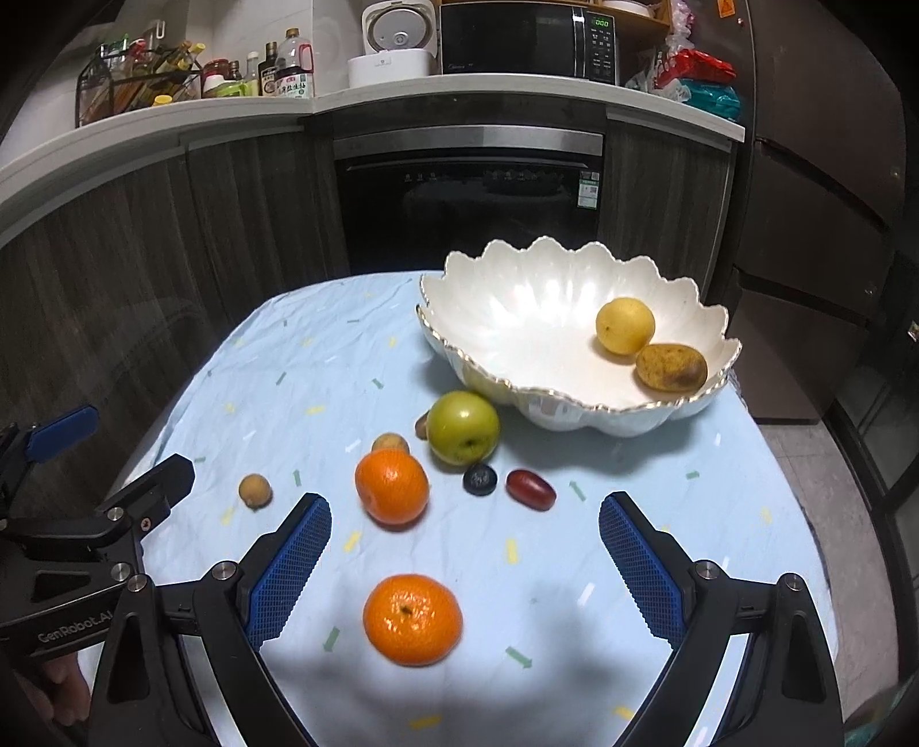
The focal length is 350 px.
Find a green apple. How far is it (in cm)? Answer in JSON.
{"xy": [464, 426], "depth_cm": 21.5}
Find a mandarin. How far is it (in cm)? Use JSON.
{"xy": [413, 618], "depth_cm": 13.1}
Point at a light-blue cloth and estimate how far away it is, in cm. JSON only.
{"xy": [333, 364], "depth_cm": 32.5}
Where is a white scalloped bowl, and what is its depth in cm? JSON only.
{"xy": [512, 315], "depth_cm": 37.1}
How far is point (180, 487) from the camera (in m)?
0.11
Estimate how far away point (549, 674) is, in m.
0.13
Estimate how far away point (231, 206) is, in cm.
41.9
